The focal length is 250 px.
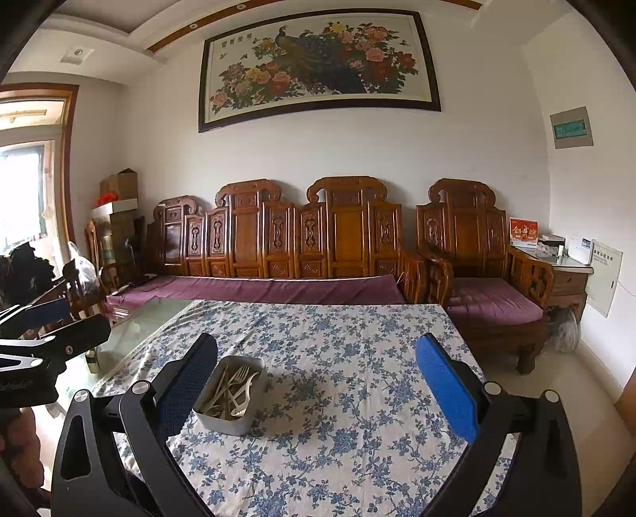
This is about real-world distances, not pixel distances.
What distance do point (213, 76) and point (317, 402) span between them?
7.325 ft

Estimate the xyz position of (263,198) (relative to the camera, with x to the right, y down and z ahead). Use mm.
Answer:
(-366, -480, 1609)

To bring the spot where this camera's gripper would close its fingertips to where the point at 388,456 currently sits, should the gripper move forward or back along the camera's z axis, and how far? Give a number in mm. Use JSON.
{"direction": "forward", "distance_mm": 203}

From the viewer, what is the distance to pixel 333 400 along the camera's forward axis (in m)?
0.489

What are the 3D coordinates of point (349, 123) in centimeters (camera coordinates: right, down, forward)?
(21.7, -96.6, 141.8)

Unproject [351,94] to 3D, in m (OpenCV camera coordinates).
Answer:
(0.237, -1.166, 1.332)

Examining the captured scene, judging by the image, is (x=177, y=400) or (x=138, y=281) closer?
(x=177, y=400)

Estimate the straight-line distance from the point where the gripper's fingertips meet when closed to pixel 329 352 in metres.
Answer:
0.575

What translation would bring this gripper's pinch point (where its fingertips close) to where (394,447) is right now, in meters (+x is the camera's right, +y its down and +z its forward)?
(0.144, 0.297, 0.221)

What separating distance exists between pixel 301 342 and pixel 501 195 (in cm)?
168.5

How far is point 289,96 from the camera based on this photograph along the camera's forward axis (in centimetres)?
139.7

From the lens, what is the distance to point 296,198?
1622 millimetres

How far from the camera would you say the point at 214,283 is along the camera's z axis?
1.550 metres

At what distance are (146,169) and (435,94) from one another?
2.474 metres

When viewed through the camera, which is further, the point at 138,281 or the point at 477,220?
the point at 138,281

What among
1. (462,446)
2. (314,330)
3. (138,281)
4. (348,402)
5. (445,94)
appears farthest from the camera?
(138,281)

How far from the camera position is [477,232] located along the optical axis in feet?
4.491

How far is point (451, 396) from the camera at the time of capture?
0.244 ft

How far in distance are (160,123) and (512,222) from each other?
299.6cm

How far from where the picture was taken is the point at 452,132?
1.295 metres

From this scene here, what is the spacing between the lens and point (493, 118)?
46.36 inches

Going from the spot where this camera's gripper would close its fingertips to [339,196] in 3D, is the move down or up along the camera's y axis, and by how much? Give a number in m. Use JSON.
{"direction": "up", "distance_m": 0.499}

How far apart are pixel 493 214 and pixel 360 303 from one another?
1.151 meters

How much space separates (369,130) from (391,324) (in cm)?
127.0

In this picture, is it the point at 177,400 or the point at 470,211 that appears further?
the point at 470,211

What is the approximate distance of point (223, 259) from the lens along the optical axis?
1.697 m

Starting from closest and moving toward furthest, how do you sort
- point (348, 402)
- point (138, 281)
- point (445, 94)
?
1. point (348, 402)
2. point (445, 94)
3. point (138, 281)
